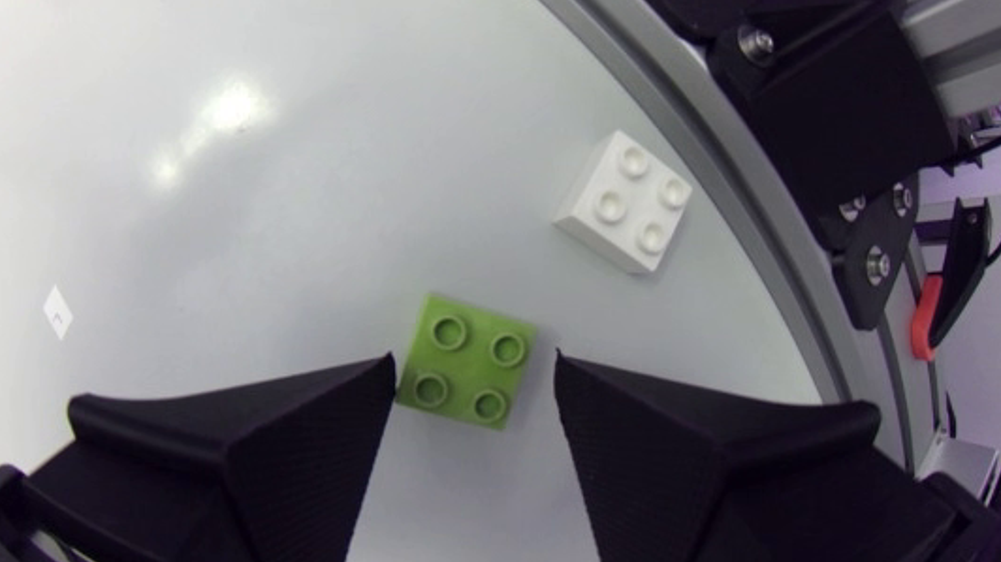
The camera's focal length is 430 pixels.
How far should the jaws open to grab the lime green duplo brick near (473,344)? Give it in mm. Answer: about 32 millimeters
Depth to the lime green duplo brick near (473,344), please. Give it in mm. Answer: about 117 millimeters
